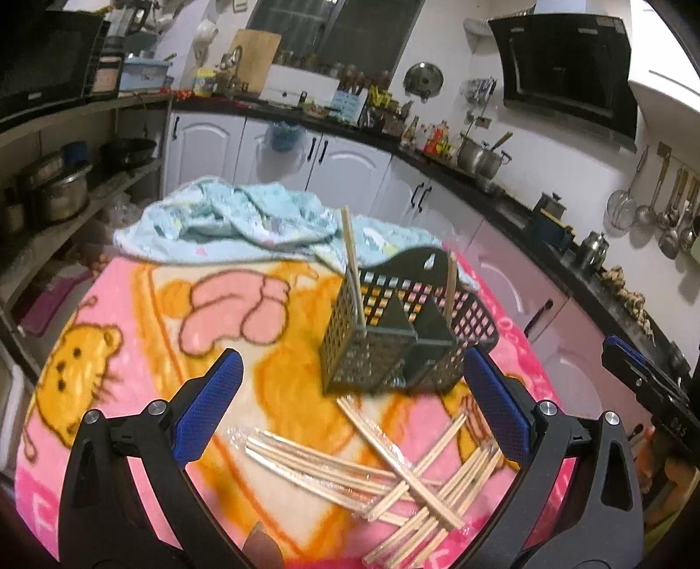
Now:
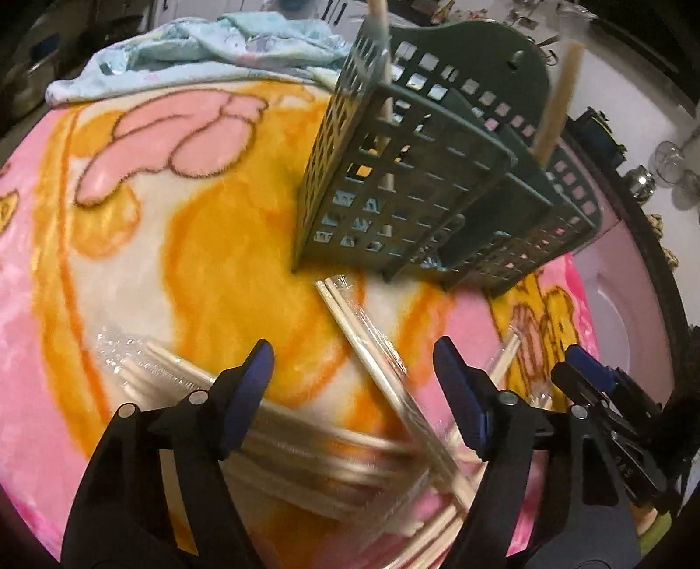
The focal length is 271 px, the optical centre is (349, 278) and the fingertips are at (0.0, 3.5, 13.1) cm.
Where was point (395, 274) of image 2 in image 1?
[376, 391]
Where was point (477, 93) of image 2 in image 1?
[411, 285]
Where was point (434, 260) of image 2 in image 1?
[400, 379]
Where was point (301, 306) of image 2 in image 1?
[329, 410]
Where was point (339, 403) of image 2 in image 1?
[353, 453]
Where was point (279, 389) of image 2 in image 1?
[323, 448]
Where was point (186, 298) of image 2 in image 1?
[272, 409]
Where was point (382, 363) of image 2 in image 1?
[374, 436]
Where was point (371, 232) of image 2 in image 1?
[360, 374]
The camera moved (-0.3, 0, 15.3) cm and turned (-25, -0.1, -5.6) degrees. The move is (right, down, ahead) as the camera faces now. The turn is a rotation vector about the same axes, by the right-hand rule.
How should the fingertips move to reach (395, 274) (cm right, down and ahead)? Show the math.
Same point in image 1: (376, 391)
Lens distortion: small
Corrected for the turn = (376, 391) rotated by (25, 0.1, 5.6) degrees = (370, 269)
Disparity in x = 370 - 395 = -25 px
Pixels from centre = 370 - 349 = 21 px
Depth = (focal length * move right - pixels from centre * move ahead) / disparity = (271 * (-0.3) - 21 * 15.3) / (-25) = (-81.3 - 321.3) / (-25) = -402.6 / (-25) = 16.1 cm
Right of the camera = (x - centre x) * depth / focal length = (395 - 349) * 16.1 / 271 = 2.7 cm
Down from the camera = (y - centre y) * depth / focal length = (274 - 278) * 16.1 / 271 = -0.2 cm
From the fingertips = (right, down, depth) - fingertips = (2.7, -0.2, 16.1) - (0.0, 3.5, 13.1) = (2.7, -3.7, 3.0) cm
Is that point where the fingertips would close? no
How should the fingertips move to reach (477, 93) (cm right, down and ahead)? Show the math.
Same point in image 1: (411, 285)
Lens distortion: too large to triangulate
Depth by eye: about 11.9 cm
Right of the camera: about 7.6 cm
Down from the camera: about -11.0 cm
From the fingertips = (right, down, depth) - fingertips = (7.6, -11.0, 11.9) - (0.0, 3.5, 13.1) = (7.6, -14.5, -1.2) cm
Is that point where the fingertips would close? no
